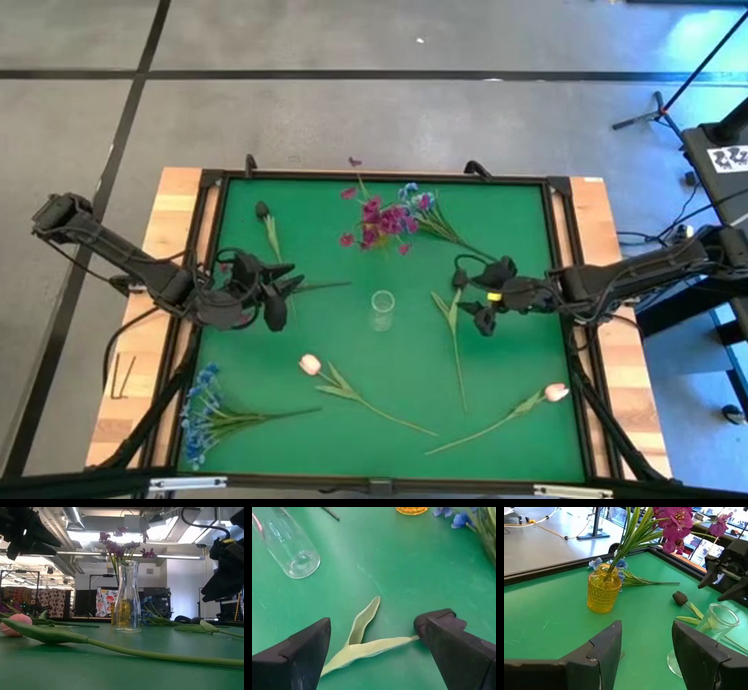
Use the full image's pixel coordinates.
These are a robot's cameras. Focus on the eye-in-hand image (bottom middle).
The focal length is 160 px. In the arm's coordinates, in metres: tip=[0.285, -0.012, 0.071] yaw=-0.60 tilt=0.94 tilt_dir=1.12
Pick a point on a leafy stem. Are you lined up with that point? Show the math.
Leafy stem: pixel (363, 644)
Going straight down, the gripper lands at: (385, 647)
Offset right in the picture: about -0.021 m
Offset up in the picture: about 0.005 m
Picture right, in the arm's axes = (cos(yaw), sin(yaw)) = (cos(-0.60), sin(-0.60)) = (0.825, -0.565)
Picture up, in the arm's axes = (-sin(yaw), cos(yaw)) = (0.565, 0.825)
Move = offset right * picture right + offset up * picture up = -0.021 * (0.825, -0.565) + 0.005 * (0.565, 0.825) = (-0.015, 0.016) m
Target = tip + move = (0.285, -0.012) + (-0.015, 0.016) = (0.270, 0.004) m
Length of the move = sqrt((-0.015)^2 + 0.016^2) = 0.022 m
Lined up (within 0.02 m)? 0.022 >= 0.02, so no
